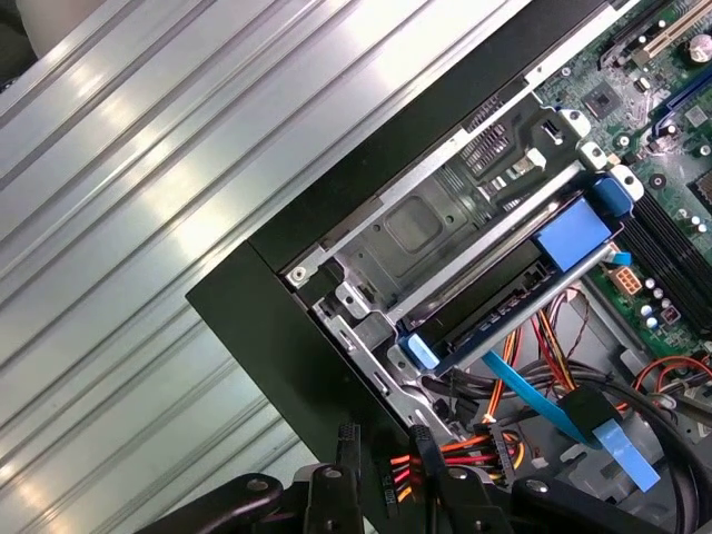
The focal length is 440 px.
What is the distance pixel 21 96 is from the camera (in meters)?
0.365

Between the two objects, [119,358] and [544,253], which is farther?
[119,358]

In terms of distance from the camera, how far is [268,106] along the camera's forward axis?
35.8 centimetres

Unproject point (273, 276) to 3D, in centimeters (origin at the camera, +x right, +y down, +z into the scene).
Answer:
(-3.4, 0.2, 18.0)

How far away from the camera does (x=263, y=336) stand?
0.181 metres

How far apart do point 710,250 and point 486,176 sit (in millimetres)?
182

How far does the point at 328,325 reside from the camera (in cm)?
18.4

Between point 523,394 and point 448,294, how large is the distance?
79 mm

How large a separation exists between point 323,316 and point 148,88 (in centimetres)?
29.2

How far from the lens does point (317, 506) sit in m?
0.093

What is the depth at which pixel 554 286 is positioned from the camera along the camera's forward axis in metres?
0.200

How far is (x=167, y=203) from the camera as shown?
0.365 m

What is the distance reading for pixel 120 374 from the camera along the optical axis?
36.9cm

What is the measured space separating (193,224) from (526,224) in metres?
0.271

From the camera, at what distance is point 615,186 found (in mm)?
182

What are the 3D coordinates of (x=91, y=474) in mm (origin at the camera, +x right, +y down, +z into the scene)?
(-225, 172, 371)

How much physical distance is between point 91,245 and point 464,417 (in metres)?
0.328

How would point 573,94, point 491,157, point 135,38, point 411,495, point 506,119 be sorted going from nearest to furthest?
point 411,495
point 506,119
point 491,157
point 573,94
point 135,38

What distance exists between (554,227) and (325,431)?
5.12 inches

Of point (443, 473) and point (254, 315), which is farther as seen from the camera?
point (254, 315)

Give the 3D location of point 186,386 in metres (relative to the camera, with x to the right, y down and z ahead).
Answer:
(-0.142, 0.095, 0.366)

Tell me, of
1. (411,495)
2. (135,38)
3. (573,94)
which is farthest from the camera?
(135,38)

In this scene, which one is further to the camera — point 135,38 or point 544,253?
point 135,38
